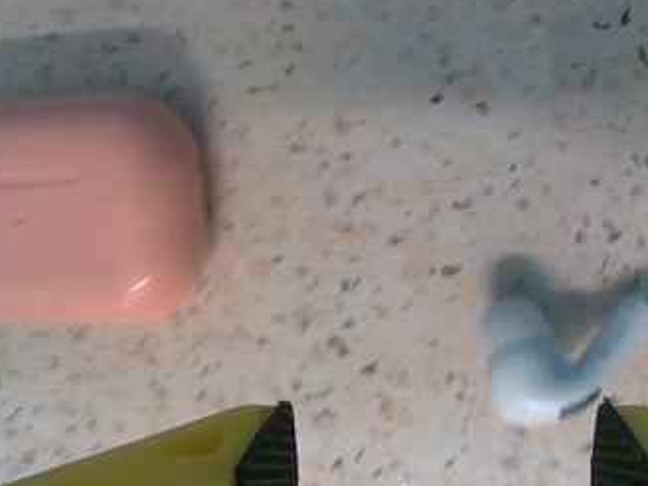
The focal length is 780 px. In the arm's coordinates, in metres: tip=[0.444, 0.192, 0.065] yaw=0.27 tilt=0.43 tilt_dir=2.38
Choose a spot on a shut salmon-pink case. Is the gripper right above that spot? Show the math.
Shut salmon-pink case: pixel (60, 208)
Going straight down, the gripper lands at: (505, 316)
Gap right in the image ~ -0.079 m
Gap up in the image ~ 0.021 m
Image right, in the arm's axes = (cos(yaw), sin(yaw)) = (cos(0.27), sin(0.27)) = (0.964, 0.267)
Image up, in the arm's axes = (-sin(yaw), cos(yaw)) = (-0.267, 0.964)
Move = gap right * image right + gap up * image up = -0.079 * (0.964, 0.267) + 0.021 * (-0.267, 0.964) = (-0.082, -0.001) m
Target = tip + move = (0.444, 0.192) + (-0.082, -0.001) = (0.362, 0.191) m
Length of the move = sqrt((-0.082)**2 + (-0.001)**2) = 0.082 m
Lined up (within 0.02 m)? 0.082 >= 0.02, so no
